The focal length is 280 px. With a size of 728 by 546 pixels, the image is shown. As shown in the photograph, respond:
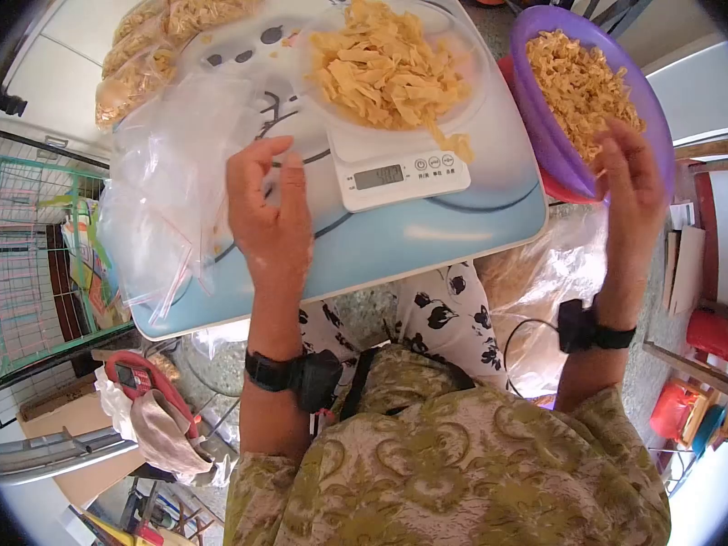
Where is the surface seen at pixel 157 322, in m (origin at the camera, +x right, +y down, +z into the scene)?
(-0.289, 0.069, 0.310)

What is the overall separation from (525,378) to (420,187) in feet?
1.412

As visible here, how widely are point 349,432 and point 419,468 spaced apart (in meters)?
0.078

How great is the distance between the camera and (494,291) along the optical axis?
1.494 feet

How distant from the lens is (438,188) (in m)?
0.269

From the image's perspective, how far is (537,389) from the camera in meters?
0.445

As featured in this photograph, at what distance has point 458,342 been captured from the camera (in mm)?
361

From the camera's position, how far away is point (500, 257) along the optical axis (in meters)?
0.443

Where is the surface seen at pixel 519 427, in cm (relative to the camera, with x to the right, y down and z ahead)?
(13.9, 13.9, 19.6)

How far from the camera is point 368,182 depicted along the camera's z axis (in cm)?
26.6

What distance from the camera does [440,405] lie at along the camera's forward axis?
256mm

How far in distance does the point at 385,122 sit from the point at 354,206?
89mm

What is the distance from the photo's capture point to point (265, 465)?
0.226 meters

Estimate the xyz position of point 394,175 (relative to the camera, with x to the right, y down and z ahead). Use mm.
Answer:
(31, -97, 269)

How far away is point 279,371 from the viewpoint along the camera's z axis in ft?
0.816
